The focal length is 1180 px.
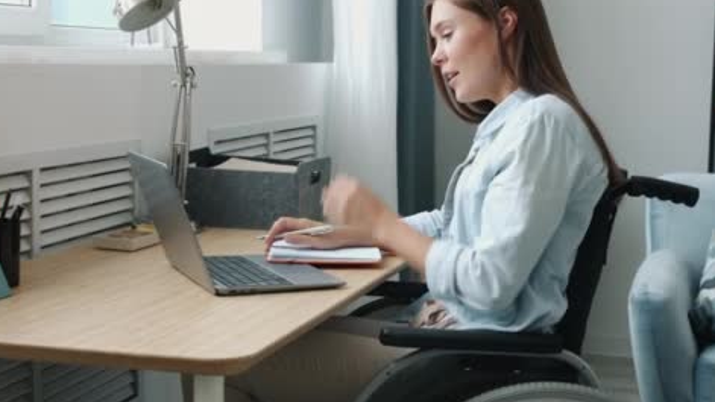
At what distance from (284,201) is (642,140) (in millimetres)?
2038

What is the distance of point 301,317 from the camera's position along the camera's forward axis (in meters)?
1.59

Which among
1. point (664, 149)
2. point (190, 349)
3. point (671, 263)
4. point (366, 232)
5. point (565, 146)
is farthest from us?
point (664, 149)

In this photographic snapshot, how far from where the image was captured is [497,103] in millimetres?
1898

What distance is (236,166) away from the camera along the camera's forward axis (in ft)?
8.10

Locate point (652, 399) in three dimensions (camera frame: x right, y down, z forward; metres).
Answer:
(0.63, 0.43, 2.54)

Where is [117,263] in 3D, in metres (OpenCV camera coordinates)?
(-0.41, 0.11, 2.00)

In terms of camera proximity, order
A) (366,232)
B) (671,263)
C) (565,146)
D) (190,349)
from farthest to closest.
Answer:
(671,263) > (366,232) > (565,146) > (190,349)

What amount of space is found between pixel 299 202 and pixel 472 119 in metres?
0.48

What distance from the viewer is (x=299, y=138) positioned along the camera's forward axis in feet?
10.8

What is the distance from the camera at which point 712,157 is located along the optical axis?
12.2 feet

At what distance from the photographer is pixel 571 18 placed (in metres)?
4.05

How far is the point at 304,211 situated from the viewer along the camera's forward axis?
2.35 meters

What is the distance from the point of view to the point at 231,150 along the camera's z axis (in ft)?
9.33

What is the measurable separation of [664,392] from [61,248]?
1.29 meters

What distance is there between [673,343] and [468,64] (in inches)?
37.8

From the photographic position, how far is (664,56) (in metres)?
3.98

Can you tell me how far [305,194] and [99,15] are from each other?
884mm

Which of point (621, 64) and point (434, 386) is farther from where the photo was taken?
point (621, 64)

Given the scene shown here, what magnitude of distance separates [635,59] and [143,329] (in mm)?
2861

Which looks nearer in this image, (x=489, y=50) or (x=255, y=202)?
(x=489, y=50)

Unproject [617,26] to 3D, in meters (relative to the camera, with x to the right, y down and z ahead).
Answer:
(0.89, -0.60, 4.01)

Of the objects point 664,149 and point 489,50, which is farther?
point 664,149
